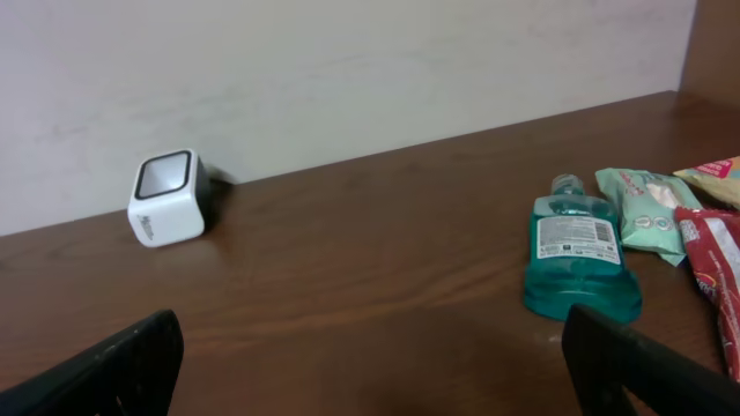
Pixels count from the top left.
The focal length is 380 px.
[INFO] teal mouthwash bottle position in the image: (583, 257)
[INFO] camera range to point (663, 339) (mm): 252
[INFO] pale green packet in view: Yes
